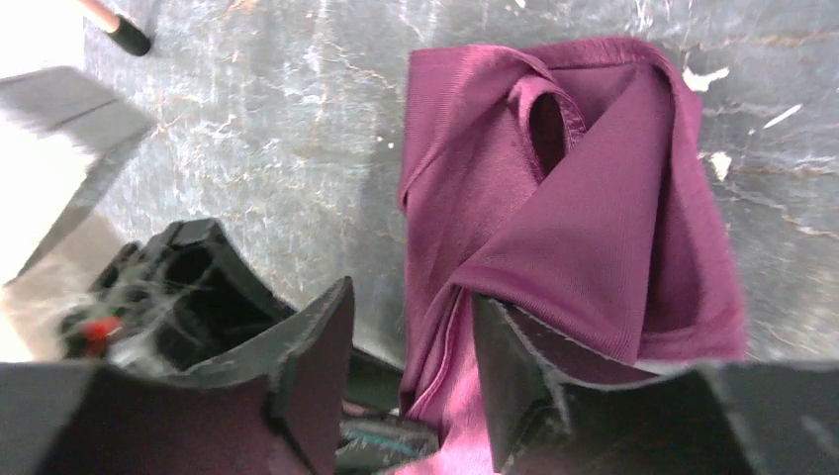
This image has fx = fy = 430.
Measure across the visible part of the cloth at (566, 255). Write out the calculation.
True span: about 10.7 cm
Edge pixels: (406, 256), (732, 254)
Span in pixels = sqrt((732 - 406)^2 + (256 - 254)^2) = 326 px
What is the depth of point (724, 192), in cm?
12.3
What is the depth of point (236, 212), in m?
0.279
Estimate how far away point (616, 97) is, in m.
0.130
